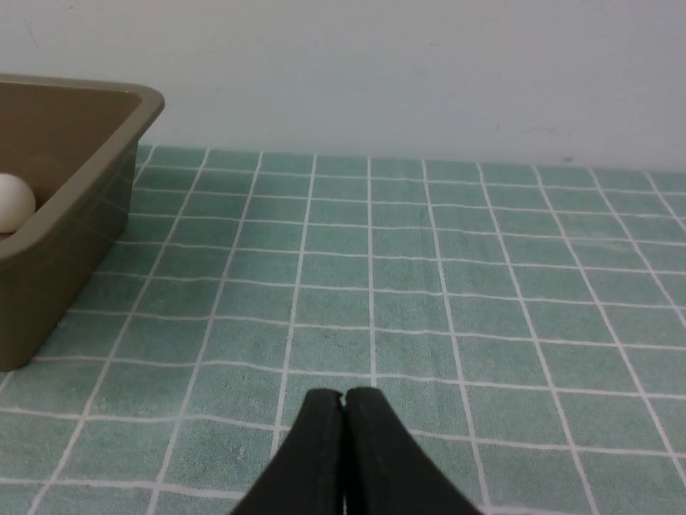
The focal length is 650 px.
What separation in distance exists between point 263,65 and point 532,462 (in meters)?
0.379

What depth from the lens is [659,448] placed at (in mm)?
320

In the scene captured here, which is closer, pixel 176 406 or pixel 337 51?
pixel 176 406

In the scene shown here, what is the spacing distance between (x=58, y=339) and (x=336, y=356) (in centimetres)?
15.3

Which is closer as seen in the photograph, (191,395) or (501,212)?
(191,395)

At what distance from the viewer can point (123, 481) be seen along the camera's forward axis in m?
0.280

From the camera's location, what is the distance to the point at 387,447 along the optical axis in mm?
87

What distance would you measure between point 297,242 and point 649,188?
0.301 metres

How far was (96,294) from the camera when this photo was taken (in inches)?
15.12

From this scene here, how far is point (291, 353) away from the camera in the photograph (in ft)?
1.160

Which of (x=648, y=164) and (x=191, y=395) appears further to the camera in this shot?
(x=648, y=164)

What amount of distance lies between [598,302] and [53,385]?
1.053 ft

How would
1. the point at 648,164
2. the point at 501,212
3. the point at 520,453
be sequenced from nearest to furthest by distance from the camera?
1. the point at 520,453
2. the point at 501,212
3. the point at 648,164

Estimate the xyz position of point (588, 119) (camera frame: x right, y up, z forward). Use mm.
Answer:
(210, 118, 571)

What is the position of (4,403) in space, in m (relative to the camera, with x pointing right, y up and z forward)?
(-0.166, -0.072, 0.311)

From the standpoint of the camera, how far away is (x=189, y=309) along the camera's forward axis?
0.378 metres

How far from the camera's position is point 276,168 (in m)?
0.538

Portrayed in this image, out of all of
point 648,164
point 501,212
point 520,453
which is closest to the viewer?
point 520,453

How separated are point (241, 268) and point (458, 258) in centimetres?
14.6

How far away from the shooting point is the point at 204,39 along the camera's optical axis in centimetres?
52.7

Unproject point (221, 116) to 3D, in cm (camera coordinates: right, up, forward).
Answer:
(-10.7, 12.4, 56.6)

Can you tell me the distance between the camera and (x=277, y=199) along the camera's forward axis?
19.39 inches

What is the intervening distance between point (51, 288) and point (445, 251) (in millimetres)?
252
